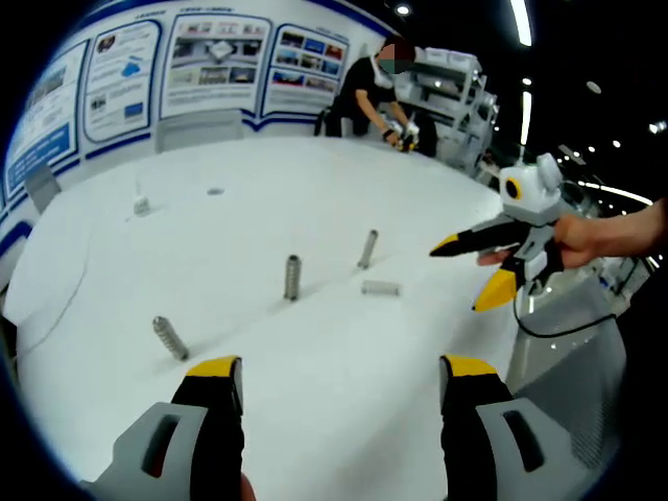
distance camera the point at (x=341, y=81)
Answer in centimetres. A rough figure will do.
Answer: 211 cm.
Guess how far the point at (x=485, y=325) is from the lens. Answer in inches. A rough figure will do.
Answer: 10 in.
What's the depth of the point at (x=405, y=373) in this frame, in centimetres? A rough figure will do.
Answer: 20 cm.
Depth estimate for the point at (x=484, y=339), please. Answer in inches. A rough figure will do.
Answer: 10 in.
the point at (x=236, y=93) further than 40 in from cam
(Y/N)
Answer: Y.
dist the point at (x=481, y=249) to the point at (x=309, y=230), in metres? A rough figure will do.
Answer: 0.27 m.
